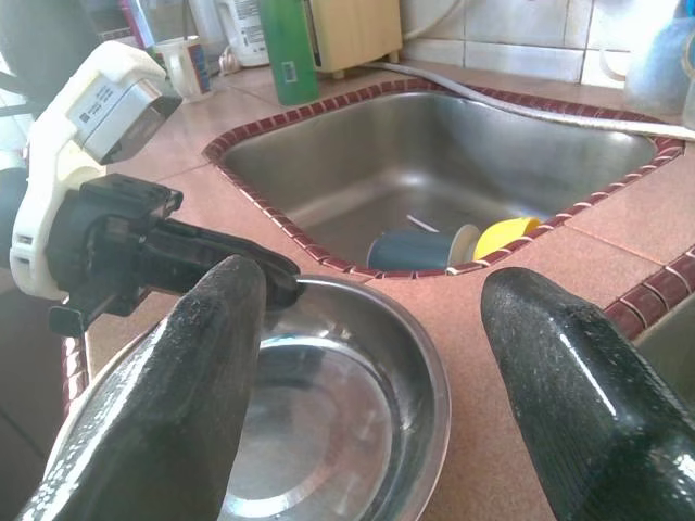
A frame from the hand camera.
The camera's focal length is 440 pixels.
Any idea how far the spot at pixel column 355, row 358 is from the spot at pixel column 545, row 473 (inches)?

Around 5.5 inches.

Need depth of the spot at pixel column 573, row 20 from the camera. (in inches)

Around 19.2 inches.

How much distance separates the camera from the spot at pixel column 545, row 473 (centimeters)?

Around 7.4 centimeters.

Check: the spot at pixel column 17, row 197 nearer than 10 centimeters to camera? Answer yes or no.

No.

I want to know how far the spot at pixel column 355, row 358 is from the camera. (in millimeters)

Around 210 millimeters.

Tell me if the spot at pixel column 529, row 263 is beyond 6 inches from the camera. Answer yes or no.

Yes.

